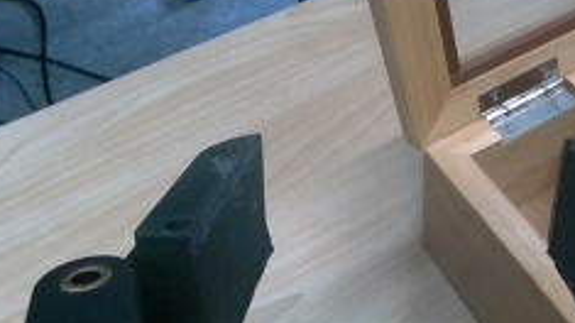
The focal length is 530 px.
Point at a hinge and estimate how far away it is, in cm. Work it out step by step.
Pixel: (522, 103)
Edge pixels: (516, 75), (542, 123)
Size in pixels = sqrt((542 - 516)^2 + (123 - 75)^2) = 55 px
True size: about 2.1 cm
Depth = focal length * true size / size in pixels = 530 * 2.1 / 55 = 20.2 cm
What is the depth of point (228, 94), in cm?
32.6
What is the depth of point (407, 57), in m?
0.179
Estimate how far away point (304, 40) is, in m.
0.350
